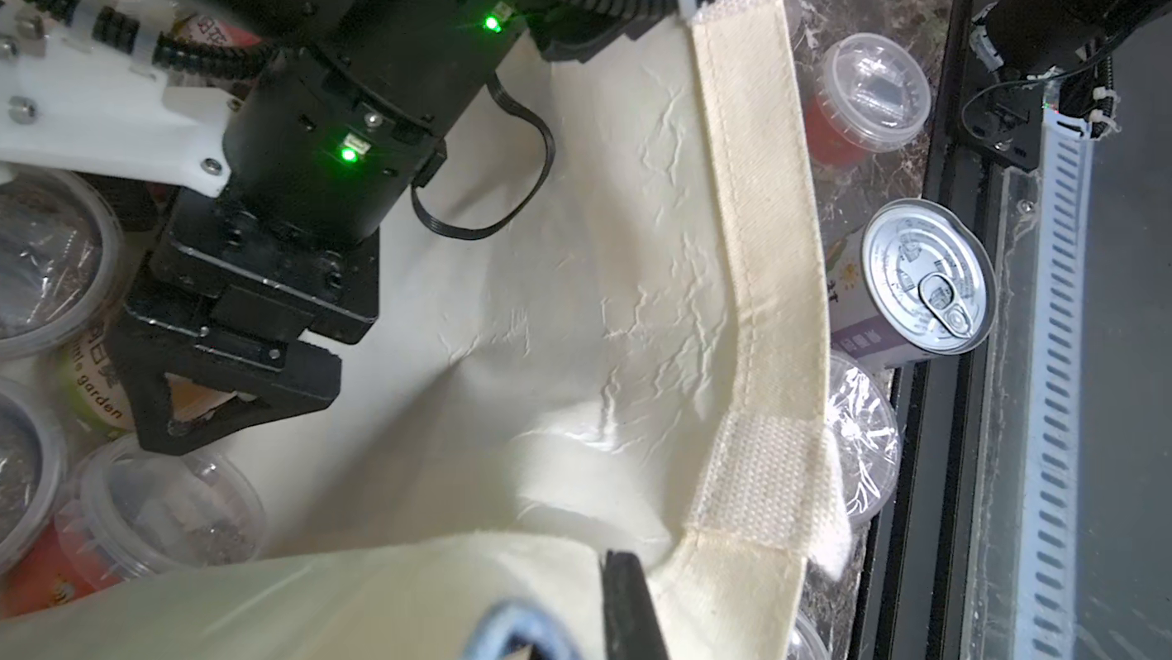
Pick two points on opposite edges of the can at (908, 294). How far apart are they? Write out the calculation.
True span ≈ 7.4 cm
Endpoints: (893, 201), (920, 359)
Apparent span = √((920 - 893)² + (359 - 201)²) = 160 px
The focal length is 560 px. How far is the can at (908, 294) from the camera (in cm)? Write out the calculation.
Depth = focal length × true span / apparent span = 560 × 7.4 / 160 = 25.9 cm
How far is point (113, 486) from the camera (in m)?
0.190
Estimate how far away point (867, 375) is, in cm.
26.7
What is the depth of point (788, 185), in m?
0.176
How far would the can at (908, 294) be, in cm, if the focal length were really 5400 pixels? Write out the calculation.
Depth = focal length × true span / apparent span = 5400 × 7.4 / 160 = 249.8 cm
